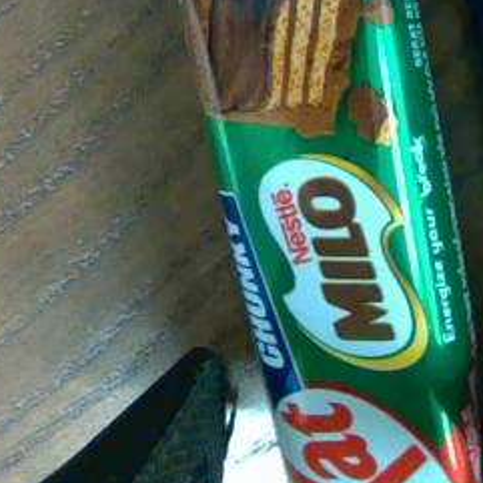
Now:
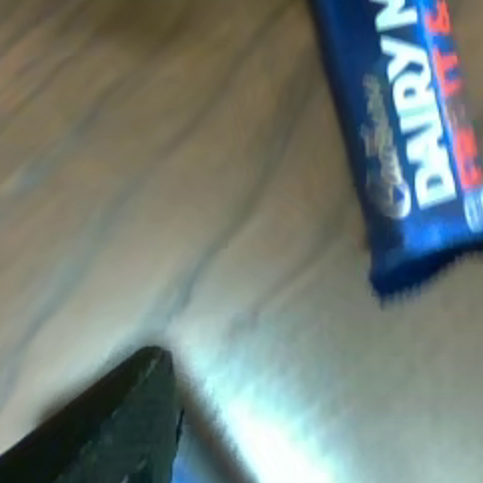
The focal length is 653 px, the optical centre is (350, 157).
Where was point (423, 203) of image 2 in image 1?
out of view
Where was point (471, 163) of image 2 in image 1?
out of view
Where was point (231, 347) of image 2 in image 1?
out of view
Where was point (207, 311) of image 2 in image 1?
out of view
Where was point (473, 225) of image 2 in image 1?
out of view
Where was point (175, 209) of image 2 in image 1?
out of view
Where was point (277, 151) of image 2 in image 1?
out of view
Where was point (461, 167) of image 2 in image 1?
out of view
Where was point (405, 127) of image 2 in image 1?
out of view
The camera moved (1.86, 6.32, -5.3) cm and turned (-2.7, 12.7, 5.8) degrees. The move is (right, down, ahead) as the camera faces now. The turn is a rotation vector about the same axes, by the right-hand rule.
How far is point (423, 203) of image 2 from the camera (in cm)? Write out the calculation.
Match in image 1: out of view, so can't triangulate
Depth ≈ 15.3 cm
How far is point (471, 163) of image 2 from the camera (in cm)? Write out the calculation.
Match in image 1: out of view, so can't triangulate
Depth ≈ 15.6 cm
